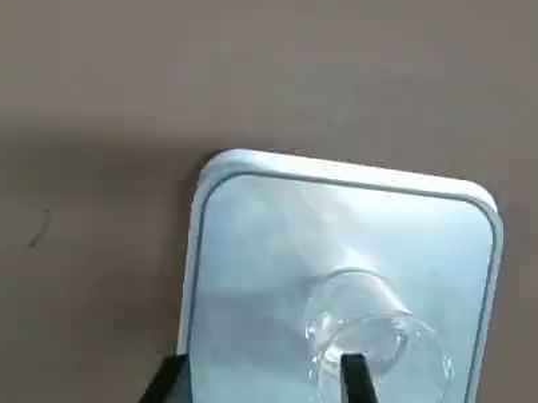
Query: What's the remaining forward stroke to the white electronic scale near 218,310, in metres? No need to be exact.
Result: 0.07 m
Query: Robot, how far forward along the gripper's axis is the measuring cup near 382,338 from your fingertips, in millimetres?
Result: 51 mm
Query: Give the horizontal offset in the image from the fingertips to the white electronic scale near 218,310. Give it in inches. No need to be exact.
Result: left by 1 in
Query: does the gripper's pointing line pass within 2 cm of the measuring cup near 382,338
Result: no
